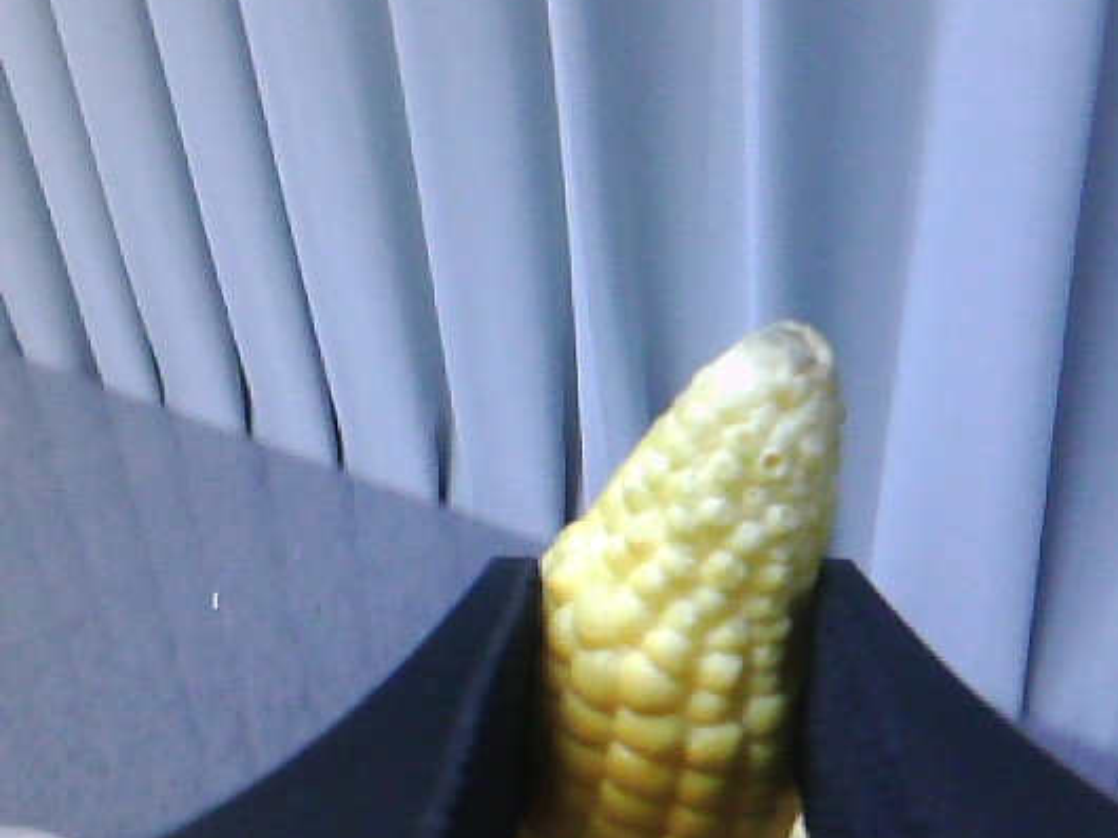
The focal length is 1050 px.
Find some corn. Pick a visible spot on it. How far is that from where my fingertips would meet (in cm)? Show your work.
Where the fingertips would meet: at (675, 641), depth ≈ 12.0 cm
Corn: at (678, 587), depth ≈ 9.6 cm
Ahead = object depth − fingertip depth = 9.6 − 12.0 = -2.4 cm
Right of the fingertips ≈ 0.0 cm
Down from the fingertips ≈ -1.1 cm
Straight-line distance = √(ahead² + right² + down²) = √((-2.4)² + 0.0² + (-1.1)²) = 2.6 cm
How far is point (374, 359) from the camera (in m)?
0.836
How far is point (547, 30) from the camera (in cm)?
65.6
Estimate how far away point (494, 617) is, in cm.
9.8
